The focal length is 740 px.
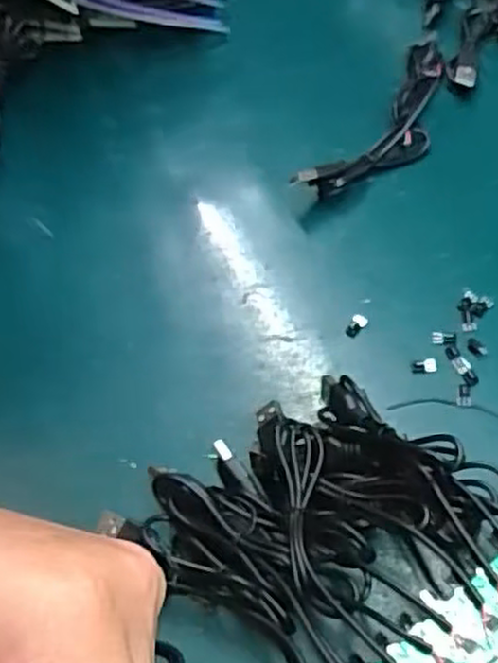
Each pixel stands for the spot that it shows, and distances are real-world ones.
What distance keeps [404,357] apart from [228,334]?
92mm

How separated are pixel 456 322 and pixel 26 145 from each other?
0.911 feet

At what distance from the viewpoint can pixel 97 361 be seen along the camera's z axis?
1.274 feet

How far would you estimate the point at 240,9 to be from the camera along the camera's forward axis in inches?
22.26

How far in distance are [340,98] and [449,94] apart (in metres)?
0.070

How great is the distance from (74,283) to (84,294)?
0.011 m

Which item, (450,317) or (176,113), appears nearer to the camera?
(450,317)

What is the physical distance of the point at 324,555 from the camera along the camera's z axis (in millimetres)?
298

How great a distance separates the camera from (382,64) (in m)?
0.527

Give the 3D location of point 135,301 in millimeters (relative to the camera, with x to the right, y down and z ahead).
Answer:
(-59, -14, 414)

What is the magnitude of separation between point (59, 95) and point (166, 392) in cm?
23.2

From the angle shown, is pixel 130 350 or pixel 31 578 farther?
pixel 130 350

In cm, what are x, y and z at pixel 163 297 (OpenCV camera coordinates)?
(-4.4, -1.6, 41.4)

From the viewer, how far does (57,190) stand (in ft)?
1.524

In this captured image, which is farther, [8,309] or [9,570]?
[8,309]

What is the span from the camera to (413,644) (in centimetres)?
24.6

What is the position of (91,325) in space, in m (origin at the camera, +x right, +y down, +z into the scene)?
(-0.080, -0.001, 0.406)

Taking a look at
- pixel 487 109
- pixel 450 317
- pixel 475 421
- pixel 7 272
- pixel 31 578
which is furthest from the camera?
pixel 487 109

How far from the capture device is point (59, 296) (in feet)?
1.382

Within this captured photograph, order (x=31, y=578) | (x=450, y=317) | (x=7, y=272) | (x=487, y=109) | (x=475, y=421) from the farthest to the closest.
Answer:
(x=487, y=109) > (x=7, y=272) > (x=450, y=317) > (x=475, y=421) > (x=31, y=578)

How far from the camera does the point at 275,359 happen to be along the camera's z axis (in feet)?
1.243

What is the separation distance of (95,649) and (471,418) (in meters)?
0.235

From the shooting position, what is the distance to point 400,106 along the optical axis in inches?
18.52
